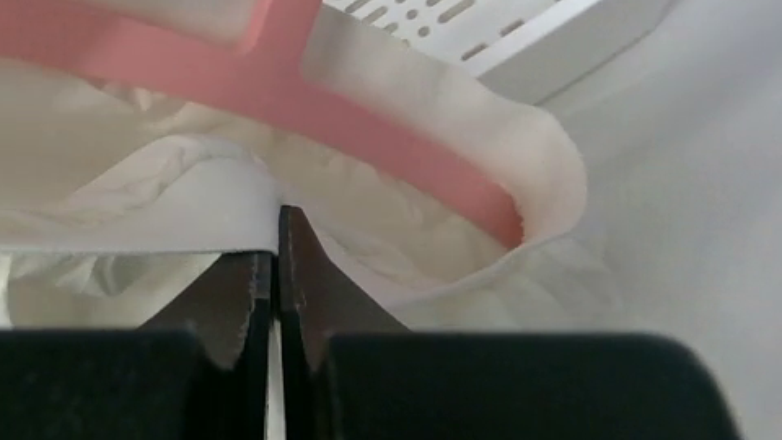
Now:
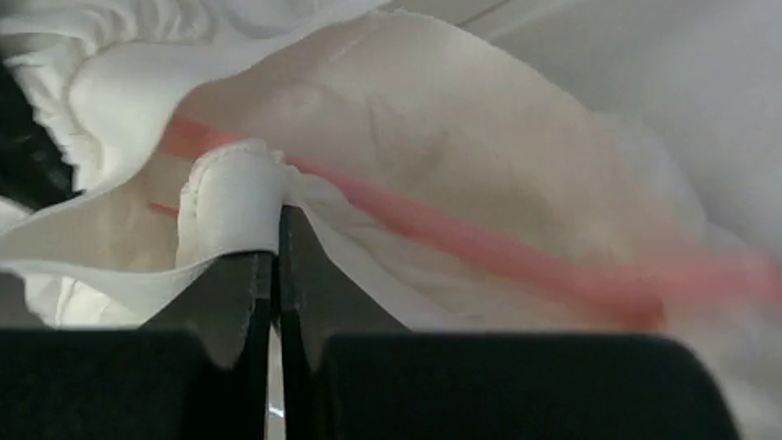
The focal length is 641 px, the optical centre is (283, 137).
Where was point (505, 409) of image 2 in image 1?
on the gripper
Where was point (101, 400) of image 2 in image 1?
on the gripper
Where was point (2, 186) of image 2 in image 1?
moved
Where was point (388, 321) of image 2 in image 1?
on the gripper
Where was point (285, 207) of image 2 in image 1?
on the gripper
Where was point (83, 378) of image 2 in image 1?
on the gripper
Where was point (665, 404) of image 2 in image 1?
on the gripper
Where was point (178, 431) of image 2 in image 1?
on the gripper
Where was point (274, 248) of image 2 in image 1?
on the gripper
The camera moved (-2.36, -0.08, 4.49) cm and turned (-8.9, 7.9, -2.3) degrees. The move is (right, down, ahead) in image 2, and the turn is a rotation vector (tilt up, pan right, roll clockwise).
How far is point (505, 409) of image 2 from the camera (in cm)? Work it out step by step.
Match in image 1: it moves with the camera, so can't triangulate
Depth ≈ 3.2 cm
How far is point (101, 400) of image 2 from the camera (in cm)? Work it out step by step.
Match in image 1: it moves with the camera, so can't triangulate
Depth ≈ 3.2 cm
